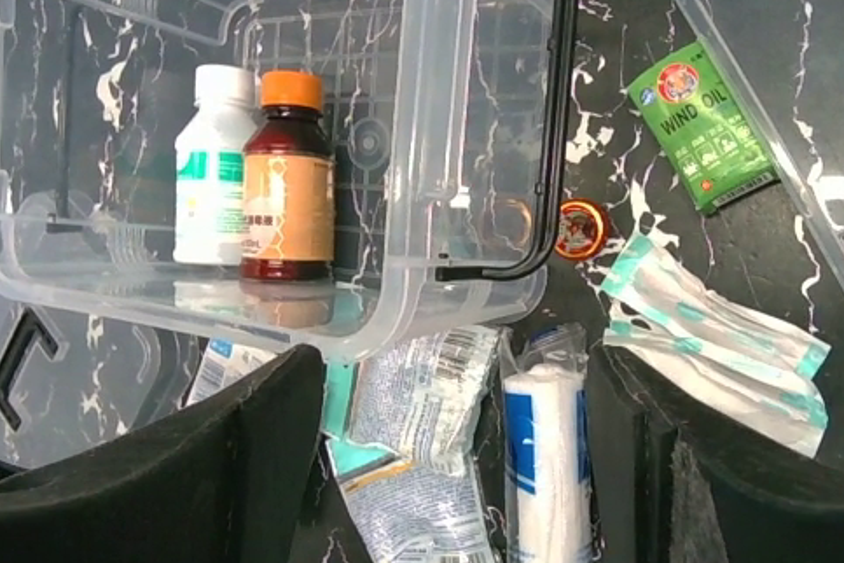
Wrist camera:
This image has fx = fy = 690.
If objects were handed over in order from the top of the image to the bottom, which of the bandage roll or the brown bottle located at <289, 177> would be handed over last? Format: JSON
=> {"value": "the bandage roll"}
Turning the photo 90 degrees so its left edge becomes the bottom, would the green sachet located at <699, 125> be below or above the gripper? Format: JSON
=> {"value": "above"}
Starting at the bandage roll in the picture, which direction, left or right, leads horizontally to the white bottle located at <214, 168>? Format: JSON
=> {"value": "left"}
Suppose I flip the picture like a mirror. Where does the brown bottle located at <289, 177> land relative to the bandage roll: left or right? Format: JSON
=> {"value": "right"}
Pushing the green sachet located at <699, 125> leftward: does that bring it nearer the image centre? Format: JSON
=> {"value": "yes"}
